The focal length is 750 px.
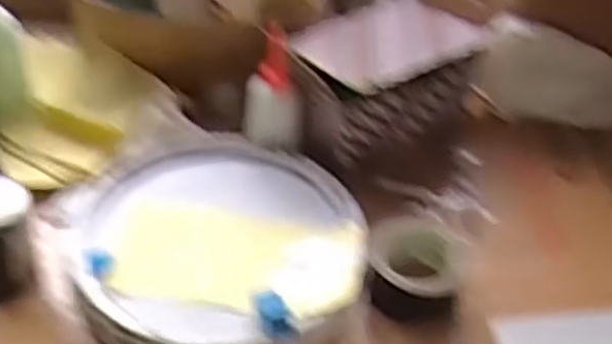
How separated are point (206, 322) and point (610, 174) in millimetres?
610

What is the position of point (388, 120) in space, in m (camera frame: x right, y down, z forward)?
(0.104, -0.065, 0.938)

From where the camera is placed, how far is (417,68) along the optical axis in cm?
87.5

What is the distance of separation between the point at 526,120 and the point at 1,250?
0.715m

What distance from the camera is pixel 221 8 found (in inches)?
37.25

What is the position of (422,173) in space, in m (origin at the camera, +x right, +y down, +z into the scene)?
(0.162, 0.001, 1.030)

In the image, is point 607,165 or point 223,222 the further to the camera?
point 607,165

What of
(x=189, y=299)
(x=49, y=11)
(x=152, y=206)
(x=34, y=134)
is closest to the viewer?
(x=189, y=299)

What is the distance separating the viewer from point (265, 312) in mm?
691

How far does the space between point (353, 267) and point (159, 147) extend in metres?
0.298

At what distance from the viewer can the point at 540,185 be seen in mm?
990

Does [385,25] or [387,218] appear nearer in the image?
[387,218]

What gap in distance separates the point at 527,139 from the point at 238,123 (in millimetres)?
406

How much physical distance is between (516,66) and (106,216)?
62.6cm

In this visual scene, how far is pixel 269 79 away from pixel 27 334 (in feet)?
1.251

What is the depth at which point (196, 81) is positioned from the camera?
0.996m

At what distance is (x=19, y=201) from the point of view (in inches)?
27.86

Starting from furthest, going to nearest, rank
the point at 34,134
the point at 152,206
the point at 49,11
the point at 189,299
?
the point at 49,11 → the point at 34,134 → the point at 152,206 → the point at 189,299

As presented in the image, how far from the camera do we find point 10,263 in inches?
28.29

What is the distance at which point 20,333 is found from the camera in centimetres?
71.1

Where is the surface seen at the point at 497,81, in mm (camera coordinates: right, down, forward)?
(282, -134, 1086)

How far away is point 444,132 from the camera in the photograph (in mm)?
1010

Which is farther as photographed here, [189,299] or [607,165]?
[607,165]
